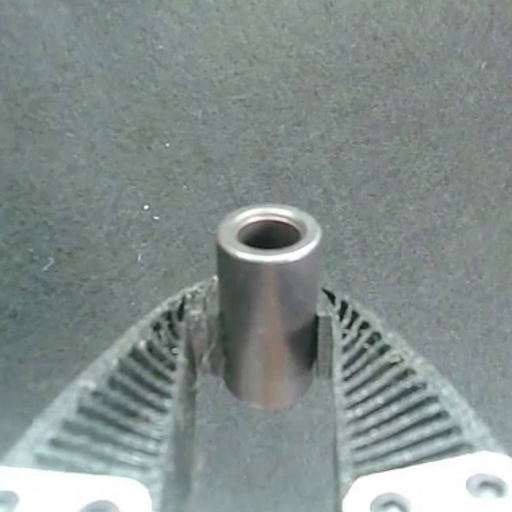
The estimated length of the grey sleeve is 0.04 m.
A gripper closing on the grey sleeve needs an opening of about 0.02 m.
